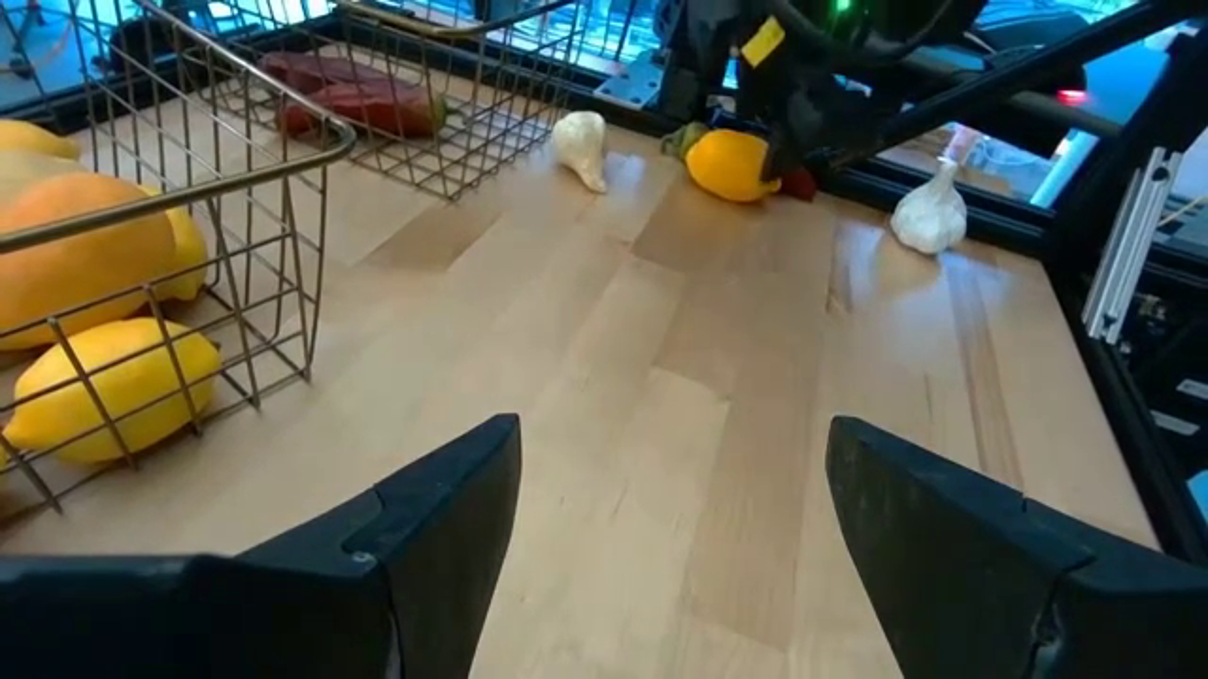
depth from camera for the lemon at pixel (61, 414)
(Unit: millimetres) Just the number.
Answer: 223
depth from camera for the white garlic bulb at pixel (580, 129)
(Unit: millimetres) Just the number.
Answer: 489
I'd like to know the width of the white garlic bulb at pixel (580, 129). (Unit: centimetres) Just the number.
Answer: 3.8
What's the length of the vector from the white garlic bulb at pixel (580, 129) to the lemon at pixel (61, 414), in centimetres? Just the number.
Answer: 37.7
